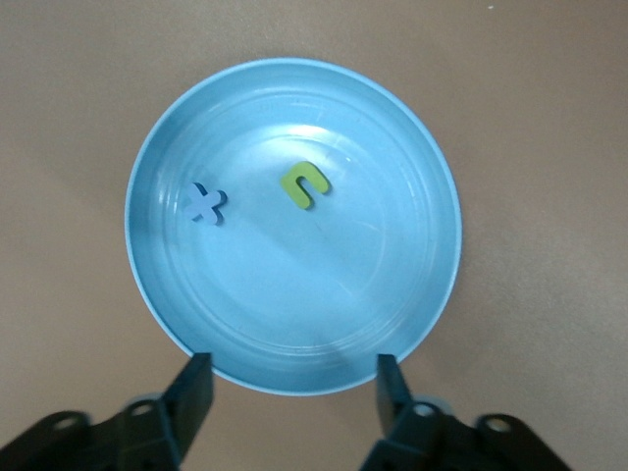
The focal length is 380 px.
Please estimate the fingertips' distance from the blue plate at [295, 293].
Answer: 9.0 cm
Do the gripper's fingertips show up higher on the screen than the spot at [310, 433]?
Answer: yes
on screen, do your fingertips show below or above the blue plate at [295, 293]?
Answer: below
